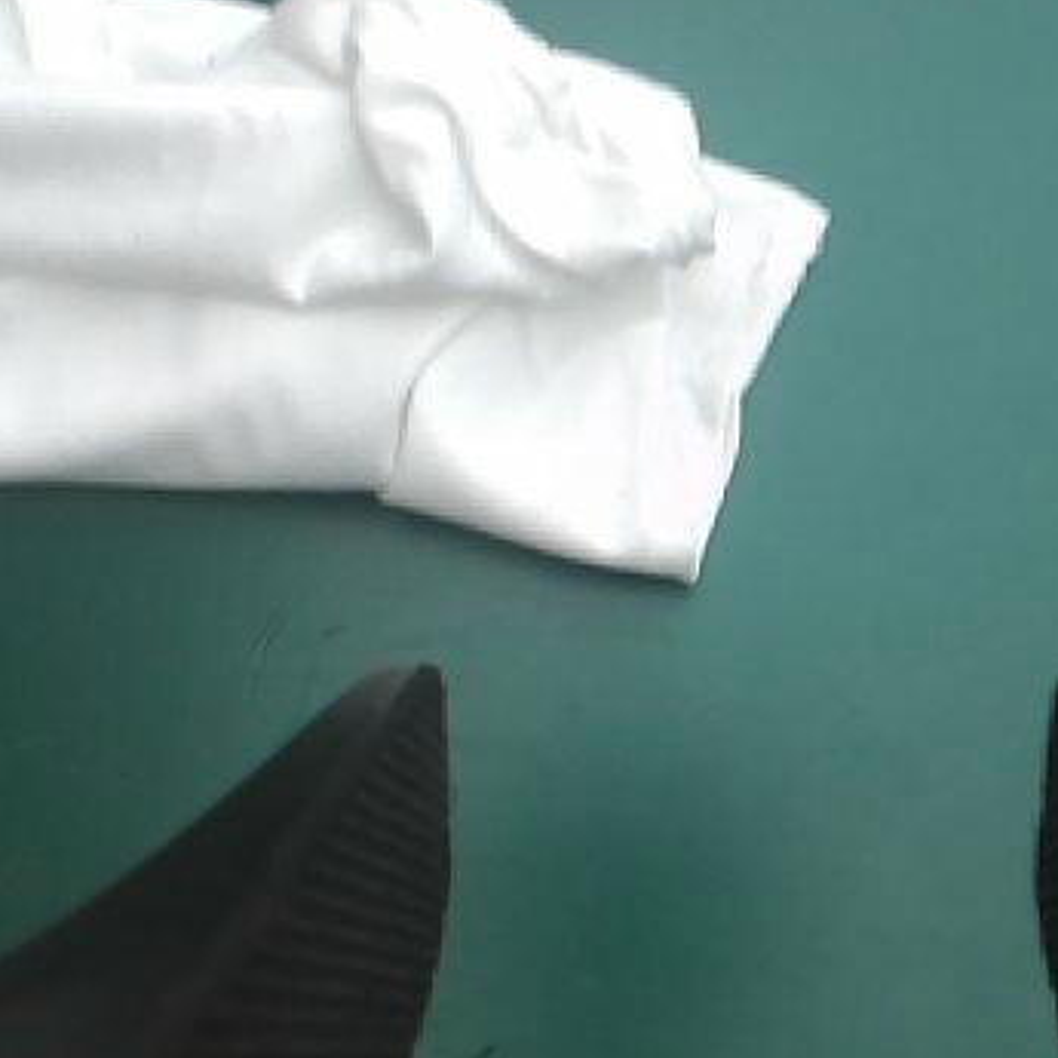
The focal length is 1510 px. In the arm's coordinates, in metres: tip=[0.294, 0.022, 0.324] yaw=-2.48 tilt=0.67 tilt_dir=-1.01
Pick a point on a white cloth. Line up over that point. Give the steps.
White cloth: at (348, 237)
Spot straight below the gripper: (646, 830)
Error right in the image: about -0.081 m
Error up in the image: about 0.143 m
Image right, in the arm's axes = (cos(yaw), sin(yaw)) = (cos(-2.48), sin(-2.48)) = (-0.789, -0.614)
Image up, in the arm's axes = (-sin(yaw), cos(yaw)) = (0.614, -0.789)
Move = error right * image right + error up * image up = -0.081 * (-0.789, -0.614) + 0.143 * (0.614, -0.789) = (0.152, -0.063) m
New position = tip + move = (0.294, 0.022) + (0.152, -0.063) = (0.446, -0.041) m
Length of the move = sqrt(0.152^2 + (-0.063)^2) = 0.165 m
Lined up before moving (within 0.02 m)? 0.165 >= 0.02, so no
